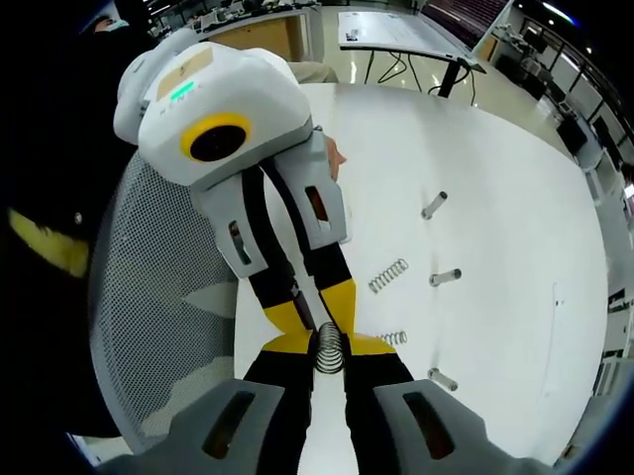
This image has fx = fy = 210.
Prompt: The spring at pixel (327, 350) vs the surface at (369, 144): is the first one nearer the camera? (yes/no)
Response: yes

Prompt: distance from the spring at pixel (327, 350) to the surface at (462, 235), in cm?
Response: 26.1

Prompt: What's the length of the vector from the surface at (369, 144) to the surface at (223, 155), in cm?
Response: 29.2

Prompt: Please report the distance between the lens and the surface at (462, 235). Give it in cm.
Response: 25.9

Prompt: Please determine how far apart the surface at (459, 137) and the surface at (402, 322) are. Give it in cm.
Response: 36.2

